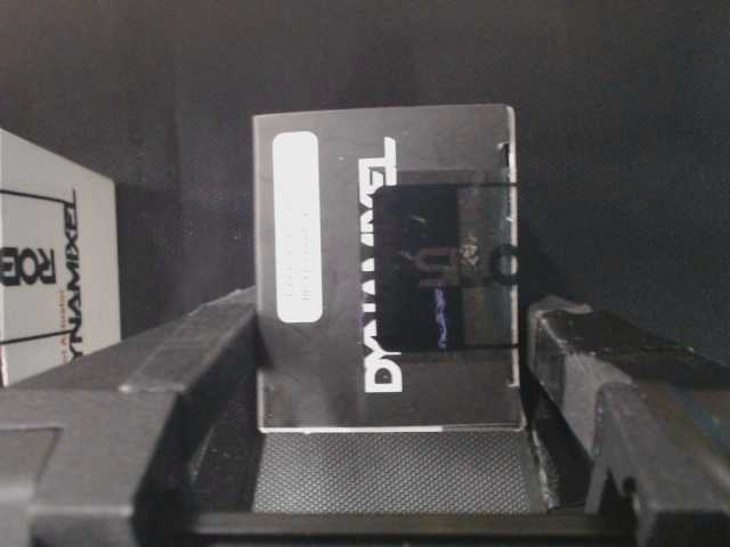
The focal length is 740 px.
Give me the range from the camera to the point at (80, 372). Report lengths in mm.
The point at (80, 372) sits about 96 millimeters away.
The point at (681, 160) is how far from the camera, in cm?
The camera is 18.5 centimeters from the point at (681, 160).
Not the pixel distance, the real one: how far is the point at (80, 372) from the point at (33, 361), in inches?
Somewhere around 2.5 inches.
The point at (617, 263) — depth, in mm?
Estimated at 184 millimeters.
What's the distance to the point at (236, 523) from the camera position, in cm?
Estimated at 7.7 centimeters.
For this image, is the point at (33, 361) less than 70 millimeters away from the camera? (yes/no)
no
